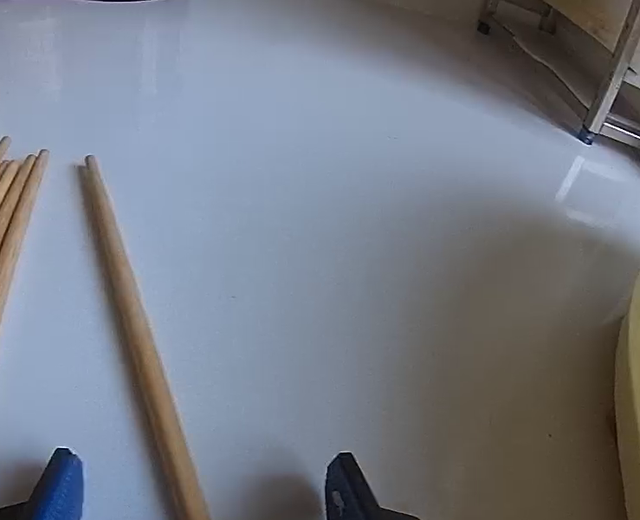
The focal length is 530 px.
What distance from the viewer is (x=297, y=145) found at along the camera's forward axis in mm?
238

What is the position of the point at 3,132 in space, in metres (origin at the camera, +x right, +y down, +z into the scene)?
(-0.140, -0.064, 0.208)

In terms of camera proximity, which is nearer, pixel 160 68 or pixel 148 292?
pixel 148 292

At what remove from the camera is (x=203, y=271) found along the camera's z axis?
16.8 cm

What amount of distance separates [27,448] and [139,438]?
0.029 m

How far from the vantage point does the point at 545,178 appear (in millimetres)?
280

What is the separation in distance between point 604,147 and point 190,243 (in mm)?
323

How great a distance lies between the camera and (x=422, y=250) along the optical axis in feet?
0.664

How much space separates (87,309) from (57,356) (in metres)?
0.019

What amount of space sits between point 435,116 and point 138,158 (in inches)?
6.79

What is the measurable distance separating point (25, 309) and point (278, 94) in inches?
7.15

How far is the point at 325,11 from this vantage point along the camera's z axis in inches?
16.30

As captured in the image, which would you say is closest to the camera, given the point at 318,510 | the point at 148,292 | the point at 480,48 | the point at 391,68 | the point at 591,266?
the point at 318,510

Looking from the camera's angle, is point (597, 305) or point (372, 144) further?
point (372, 144)

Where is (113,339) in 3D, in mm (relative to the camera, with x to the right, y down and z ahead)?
(-58, 22, 141)

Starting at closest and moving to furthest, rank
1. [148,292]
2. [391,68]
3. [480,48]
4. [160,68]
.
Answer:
[148,292]
[160,68]
[391,68]
[480,48]

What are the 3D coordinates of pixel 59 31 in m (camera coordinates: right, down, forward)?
(-0.165, -0.162, 0.306)

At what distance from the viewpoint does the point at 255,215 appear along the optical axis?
0.194 m

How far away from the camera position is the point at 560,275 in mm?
216

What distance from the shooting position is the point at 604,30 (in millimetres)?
318

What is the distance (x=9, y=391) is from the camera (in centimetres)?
12.1

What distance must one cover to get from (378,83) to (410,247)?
0.152 metres

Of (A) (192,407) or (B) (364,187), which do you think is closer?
(A) (192,407)
